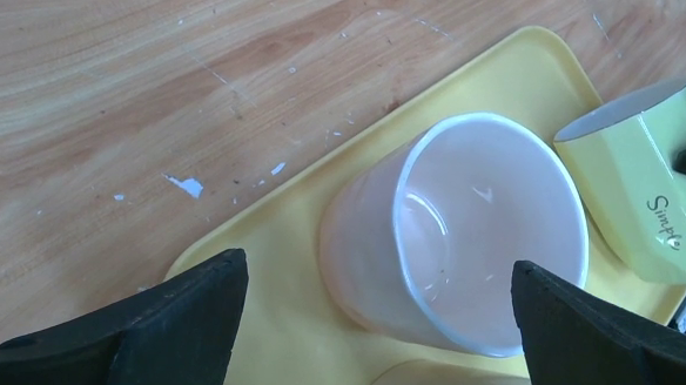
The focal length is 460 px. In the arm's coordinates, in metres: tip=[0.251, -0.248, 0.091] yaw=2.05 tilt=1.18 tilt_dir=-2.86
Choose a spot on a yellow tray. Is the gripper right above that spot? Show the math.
Yellow tray: pixel (303, 367)
Spot straight below the gripper: (376, 265)
Offset right in the picture ≈ 0.000 m
Offset up in the picture ≈ -0.038 m
Picture right, in the arm's axes = (cos(yaw), sin(yaw)) = (cos(2.05), sin(2.05)) = (-0.461, 0.887)
Picture up, in the arm's axes = (-sin(yaw), cos(yaw)) = (-0.887, -0.461)
Move = offset right * picture right + offset up * picture up = 0.000 * (-0.461, 0.887) + (-0.038) * (-0.887, -0.461) = (0.034, 0.018) m
Target = tip + move = (0.251, -0.248) + (0.034, 0.018) = (0.285, -0.230) m
Distance to move = sqrt(0.034^2 + 0.018^2) = 0.038 m
Lined up (within 0.02 m)? 0.038 >= 0.02, so no
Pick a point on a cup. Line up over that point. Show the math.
Cup: pixel (671, 224)
Spot straight below the gripper: (376, 265)
Offset right in the picture ≈ 0.190 m
Offset up in the picture ≈ 0.039 m
Picture right, in the arm's axes = (cos(yaw), sin(yaw)) = (cos(2.05), sin(2.05)) = (-0.461, 0.887)
Picture up, in the arm's axes = (-sin(yaw), cos(yaw)) = (-0.887, -0.461)
Move = offset right * picture right + offset up * picture up = 0.190 * (-0.461, 0.887) + 0.039 * (-0.887, -0.461) = (-0.122, 0.151) m
Target = tip + move = (0.251, -0.248) + (-0.122, 0.151) = (0.129, -0.097) m
Distance to move = sqrt((-0.122)^2 + 0.151^2) = 0.194 m
Lined up already (within 0.02 m)? 0.194 >= 0.02, so no
